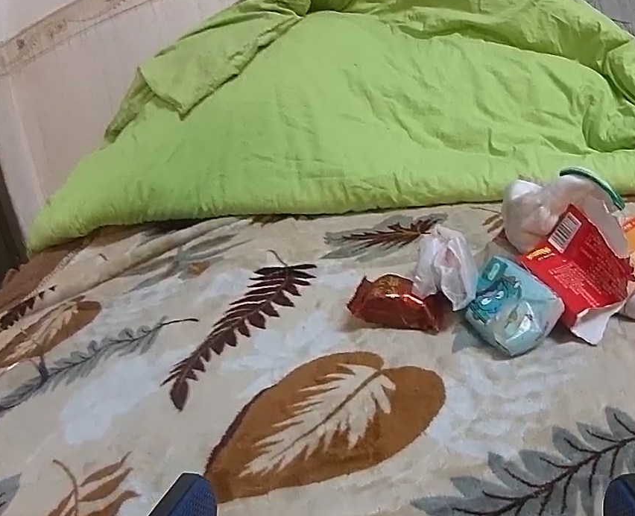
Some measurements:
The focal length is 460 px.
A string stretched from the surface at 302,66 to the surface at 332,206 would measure 26 cm.
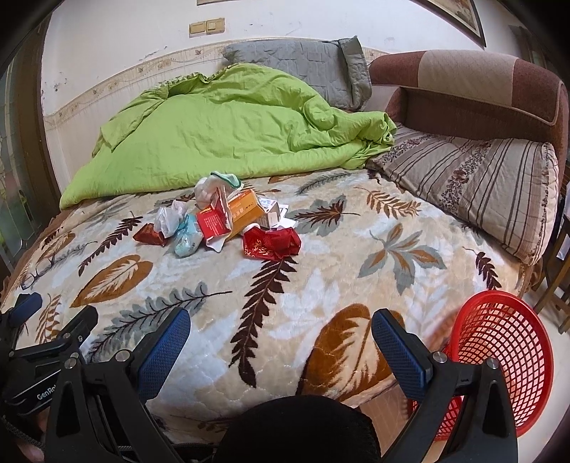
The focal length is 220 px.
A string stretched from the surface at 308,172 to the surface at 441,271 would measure 49 cm.
